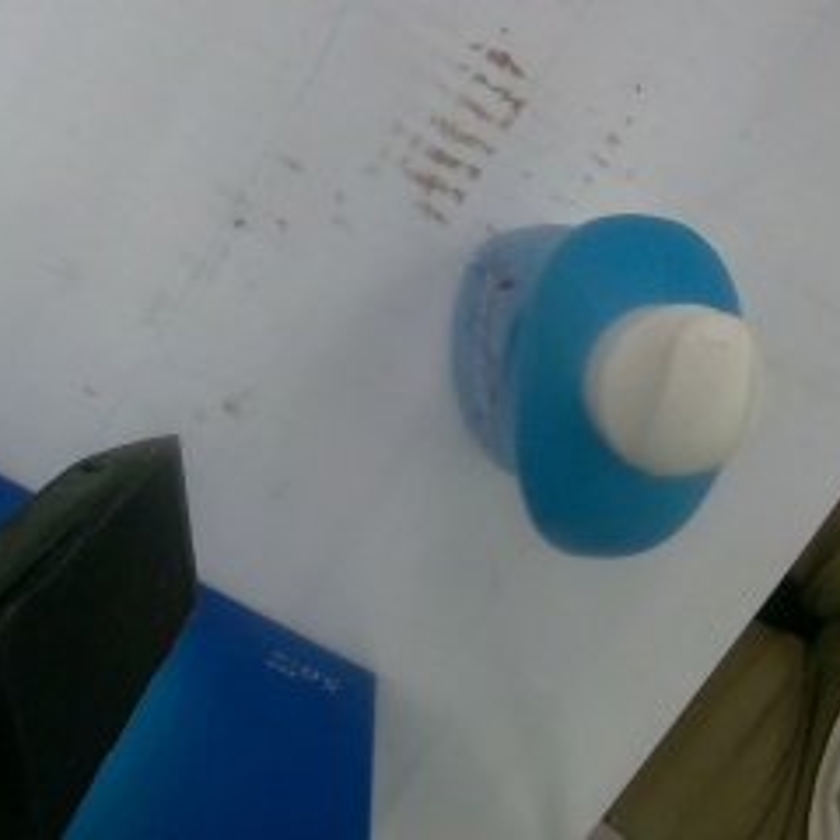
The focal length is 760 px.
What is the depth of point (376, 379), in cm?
33.5
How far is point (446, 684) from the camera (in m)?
0.362
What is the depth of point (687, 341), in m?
0.141
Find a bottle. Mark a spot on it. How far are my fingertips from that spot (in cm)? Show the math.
Where the fingertips would meet: pixel (508, 472), depth ≈ 11.4 cm
Bottle: pixel (621, 393), depth ≈ 14.9 cm
Ahead = object depth - fingertip depth = 14.9 - 11.4 = 3.5 cm
Right of the fingertips ≈ 2.5 cm
Down from the fingertips ≈ -1.3 cm
Straight-line distance = √(ahead² + right² + down²) = √(3.5² + 2.5² + (-1.3)²) = 4.5 cm
